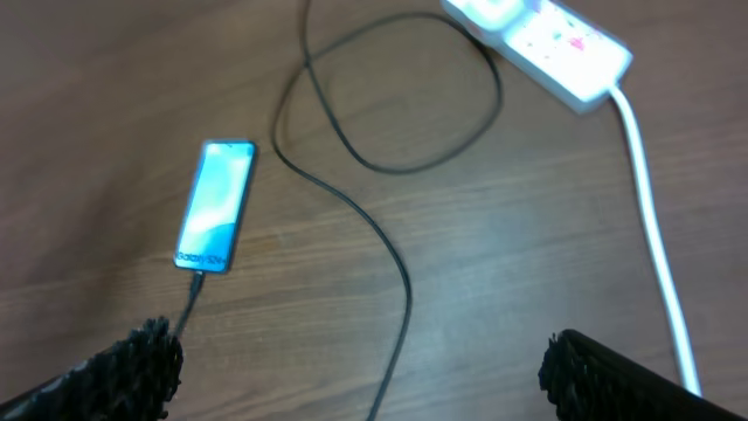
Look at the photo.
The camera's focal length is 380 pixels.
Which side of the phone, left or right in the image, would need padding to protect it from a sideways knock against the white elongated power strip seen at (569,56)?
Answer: Right.
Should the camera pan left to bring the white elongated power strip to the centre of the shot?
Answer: No.
